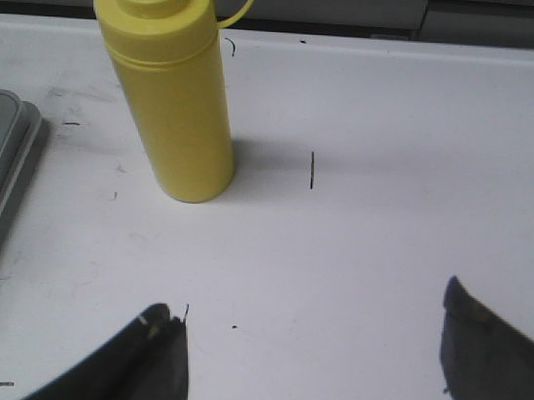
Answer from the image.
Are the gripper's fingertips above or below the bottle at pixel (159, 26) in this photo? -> below
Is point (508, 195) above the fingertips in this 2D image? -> yes
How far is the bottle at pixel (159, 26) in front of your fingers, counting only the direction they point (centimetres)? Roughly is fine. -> 16 cm
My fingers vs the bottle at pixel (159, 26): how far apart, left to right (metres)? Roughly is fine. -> left: 0.08 m
